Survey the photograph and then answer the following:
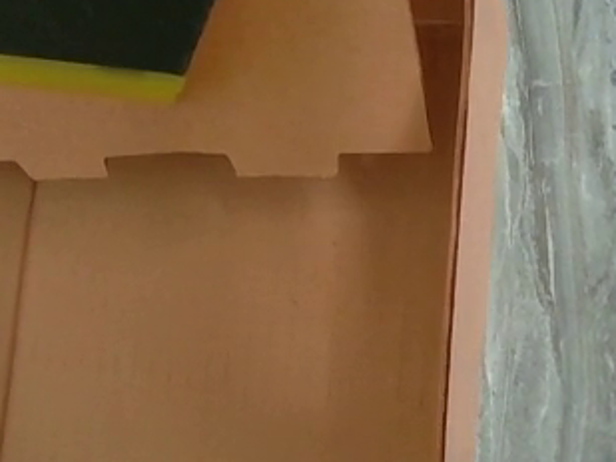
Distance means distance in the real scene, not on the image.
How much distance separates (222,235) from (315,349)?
0.089 ft

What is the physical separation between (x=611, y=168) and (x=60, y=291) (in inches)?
14.95

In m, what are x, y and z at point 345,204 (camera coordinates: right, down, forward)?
(0.007, -0.005, 0.137)

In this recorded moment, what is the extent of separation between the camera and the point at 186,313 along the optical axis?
0.483 ft

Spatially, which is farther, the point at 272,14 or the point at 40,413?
the point at 40,413

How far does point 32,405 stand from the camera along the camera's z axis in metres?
0.159

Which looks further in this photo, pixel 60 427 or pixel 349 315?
pixel 60 427

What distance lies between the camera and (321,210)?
138mm

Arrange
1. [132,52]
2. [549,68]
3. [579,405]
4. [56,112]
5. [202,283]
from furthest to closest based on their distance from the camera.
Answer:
1. [579,405]
2. [549,68]
3. [202,283]
4. [56,112]
5. [132,52]

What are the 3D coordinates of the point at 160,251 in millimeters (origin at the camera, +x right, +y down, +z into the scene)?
(-27, 4, 151)

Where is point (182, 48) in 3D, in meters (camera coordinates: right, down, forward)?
(-0.013, -0.019, 0.084)

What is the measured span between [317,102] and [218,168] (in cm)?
3.7

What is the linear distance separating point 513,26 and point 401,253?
0.251m

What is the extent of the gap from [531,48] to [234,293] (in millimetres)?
271

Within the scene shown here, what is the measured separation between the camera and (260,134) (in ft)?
0.400

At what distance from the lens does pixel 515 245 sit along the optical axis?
35.5cm

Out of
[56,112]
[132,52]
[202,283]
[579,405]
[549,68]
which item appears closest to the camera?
[132,52]

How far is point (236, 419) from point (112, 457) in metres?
0.026

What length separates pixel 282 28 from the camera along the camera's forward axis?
0.350 ft

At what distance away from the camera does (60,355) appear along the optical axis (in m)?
0.157

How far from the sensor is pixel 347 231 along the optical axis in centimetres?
13.6

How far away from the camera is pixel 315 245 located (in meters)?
0.139

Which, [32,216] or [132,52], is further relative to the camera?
[32,216]
